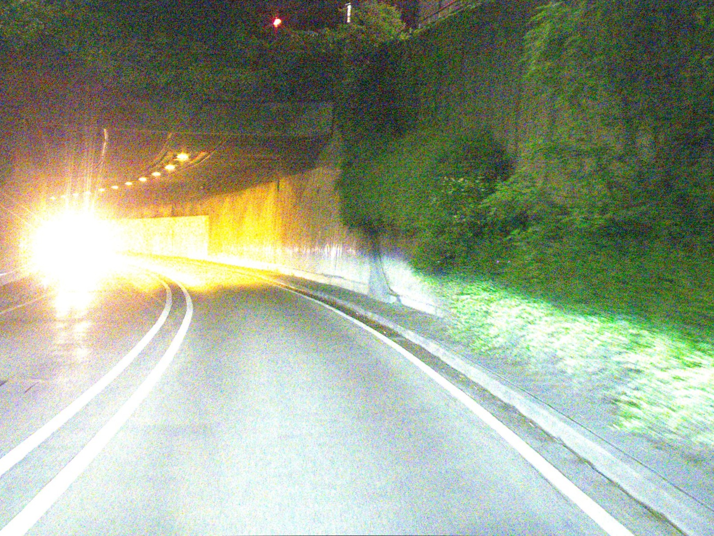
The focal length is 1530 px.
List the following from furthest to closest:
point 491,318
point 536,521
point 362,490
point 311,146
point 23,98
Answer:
point 311,146 > point 23,98 > point 491,318 > point 362,490 > point 536,521

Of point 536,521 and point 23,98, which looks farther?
point 23,98

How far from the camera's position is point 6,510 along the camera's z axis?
8.18m

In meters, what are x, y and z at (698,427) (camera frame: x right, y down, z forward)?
(2.17, 1.00, 9.73)

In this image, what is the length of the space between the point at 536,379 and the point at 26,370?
5.58 metres

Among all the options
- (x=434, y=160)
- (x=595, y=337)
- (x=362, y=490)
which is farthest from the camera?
(x=434, y=160)

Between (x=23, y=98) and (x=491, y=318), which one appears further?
(x=23, y=98)

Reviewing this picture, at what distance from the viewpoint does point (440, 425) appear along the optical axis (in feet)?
41.8

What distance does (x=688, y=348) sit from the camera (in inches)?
408

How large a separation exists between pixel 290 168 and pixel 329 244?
12.9 m

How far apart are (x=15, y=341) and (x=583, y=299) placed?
32.3ft

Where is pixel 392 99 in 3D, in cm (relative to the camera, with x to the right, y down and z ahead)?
(89, -424, 3875)

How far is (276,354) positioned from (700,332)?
407 inches

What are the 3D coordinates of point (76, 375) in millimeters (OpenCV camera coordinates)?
(-3021, 1147, 16414)

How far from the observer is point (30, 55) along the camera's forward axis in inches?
1646

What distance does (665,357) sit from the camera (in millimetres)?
10917

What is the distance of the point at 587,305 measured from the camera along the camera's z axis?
13802 millimetres

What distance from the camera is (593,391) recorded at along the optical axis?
13.2 metres

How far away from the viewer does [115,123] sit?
49.6 metres

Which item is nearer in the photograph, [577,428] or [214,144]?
[577,428]

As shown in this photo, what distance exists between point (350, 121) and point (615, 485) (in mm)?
33974

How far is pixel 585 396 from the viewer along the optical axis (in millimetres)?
13859

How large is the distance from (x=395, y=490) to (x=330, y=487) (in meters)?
0.42
